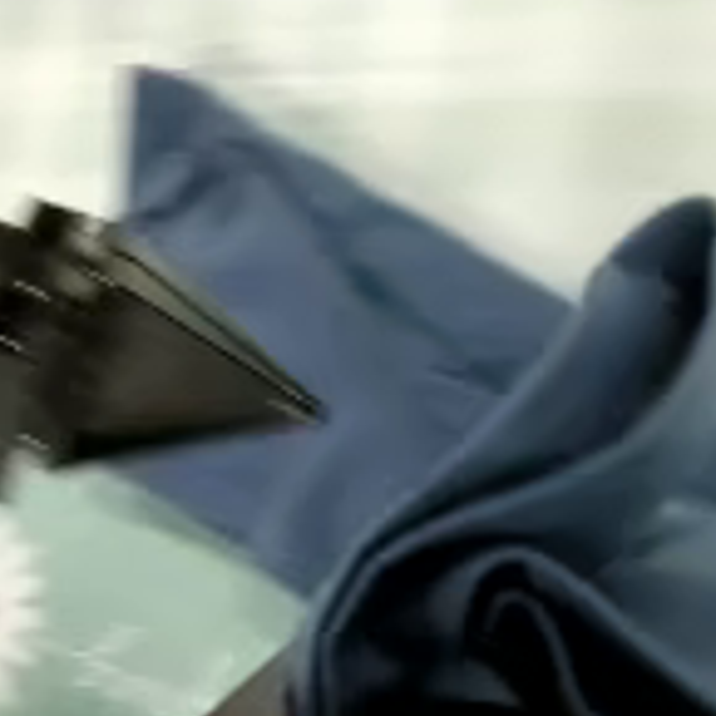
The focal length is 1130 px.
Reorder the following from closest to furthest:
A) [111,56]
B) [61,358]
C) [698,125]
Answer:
1. [61,358]
2. [698,125]
3. [111,56]

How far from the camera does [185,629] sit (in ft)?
1.734

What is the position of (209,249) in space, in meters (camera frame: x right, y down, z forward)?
(-0.071, -0.052, 0.549)

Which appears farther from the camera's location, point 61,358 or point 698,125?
point 698,125

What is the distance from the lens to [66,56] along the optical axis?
2.164 feet

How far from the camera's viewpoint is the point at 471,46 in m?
0.515

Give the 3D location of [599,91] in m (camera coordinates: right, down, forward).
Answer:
(0.098, -0.108, 0.475)

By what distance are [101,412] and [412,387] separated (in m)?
0.188

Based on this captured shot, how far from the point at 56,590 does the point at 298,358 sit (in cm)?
19.5

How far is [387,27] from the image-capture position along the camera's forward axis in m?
0.543

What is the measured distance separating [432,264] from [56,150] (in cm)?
26.9

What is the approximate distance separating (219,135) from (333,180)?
7.4cm

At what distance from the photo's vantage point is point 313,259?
52.0 cm

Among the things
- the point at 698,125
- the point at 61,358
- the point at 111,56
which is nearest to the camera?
the point at 61,358

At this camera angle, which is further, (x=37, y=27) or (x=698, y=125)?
(x=37, y=27)

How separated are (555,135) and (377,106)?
0.093m

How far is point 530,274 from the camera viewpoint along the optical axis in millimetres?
474

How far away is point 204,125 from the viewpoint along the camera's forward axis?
22.68 inches

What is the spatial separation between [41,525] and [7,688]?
8.9 centimetres

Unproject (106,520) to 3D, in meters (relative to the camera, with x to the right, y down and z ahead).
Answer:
(-0.129, 0.083, 0.571)

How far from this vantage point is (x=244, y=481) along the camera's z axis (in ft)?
1.675

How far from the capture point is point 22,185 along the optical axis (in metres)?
0.657
